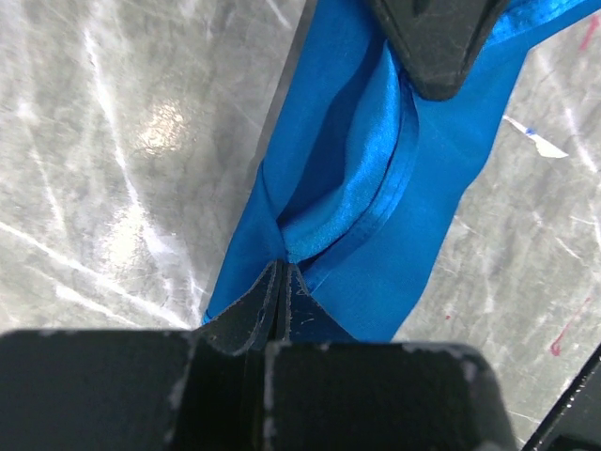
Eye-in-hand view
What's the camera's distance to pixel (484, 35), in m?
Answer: about 0.113 m
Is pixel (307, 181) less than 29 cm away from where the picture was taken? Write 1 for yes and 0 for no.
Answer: 1
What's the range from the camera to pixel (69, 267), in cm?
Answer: about 15.0 cm
